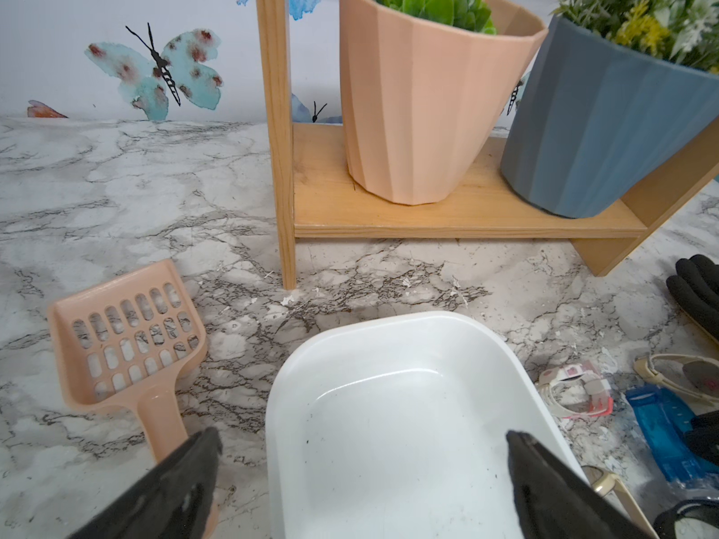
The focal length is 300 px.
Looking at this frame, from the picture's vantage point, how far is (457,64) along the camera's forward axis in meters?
0.169

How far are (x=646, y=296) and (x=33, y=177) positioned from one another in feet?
2.289

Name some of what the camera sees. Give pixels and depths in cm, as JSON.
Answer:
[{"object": "peach scoop", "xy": [130, 335], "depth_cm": 23.9}]

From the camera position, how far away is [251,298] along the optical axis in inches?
10.90

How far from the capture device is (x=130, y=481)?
0.615ft

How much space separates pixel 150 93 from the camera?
0.415 m

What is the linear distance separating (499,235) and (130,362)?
1.048 ft

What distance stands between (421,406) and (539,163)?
21.6cm

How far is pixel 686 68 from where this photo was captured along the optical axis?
7.24 inches

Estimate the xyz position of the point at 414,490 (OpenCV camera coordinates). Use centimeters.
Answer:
(3.7, 13.9, 20.1)

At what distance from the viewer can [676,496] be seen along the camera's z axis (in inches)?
8.80

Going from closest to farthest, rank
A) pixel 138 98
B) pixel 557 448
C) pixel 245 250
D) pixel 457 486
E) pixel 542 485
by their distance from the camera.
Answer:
pixel 542 485 → pixel 557 448 → pixel 457 486 → pixel 245 250 → pixel 138 98

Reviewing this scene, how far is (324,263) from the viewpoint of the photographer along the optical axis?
31.3 centimetres

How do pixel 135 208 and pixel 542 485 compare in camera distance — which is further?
pixel 135 208

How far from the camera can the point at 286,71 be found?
0.516 feet

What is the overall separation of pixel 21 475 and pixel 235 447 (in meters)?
0.124

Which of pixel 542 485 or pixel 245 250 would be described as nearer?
pixel 542 485

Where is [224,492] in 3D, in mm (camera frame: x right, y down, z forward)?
(-86, 133, 190)
